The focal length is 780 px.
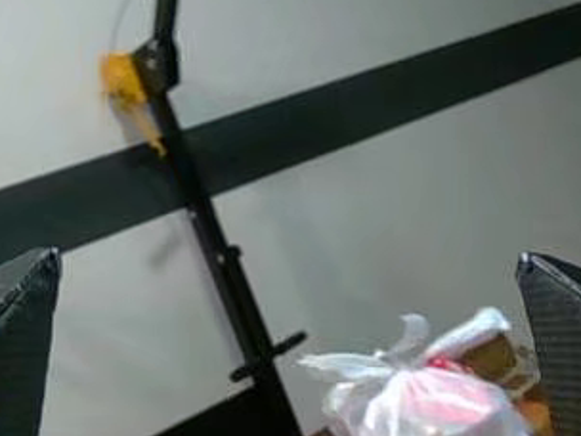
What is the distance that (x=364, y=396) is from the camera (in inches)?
28.94

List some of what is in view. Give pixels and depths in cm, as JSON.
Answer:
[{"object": "white plastic bag", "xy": [430, 414], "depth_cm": 68.9}]

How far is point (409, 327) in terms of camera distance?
0.802 m

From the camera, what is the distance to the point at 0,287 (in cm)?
9.1

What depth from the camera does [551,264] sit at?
107mm
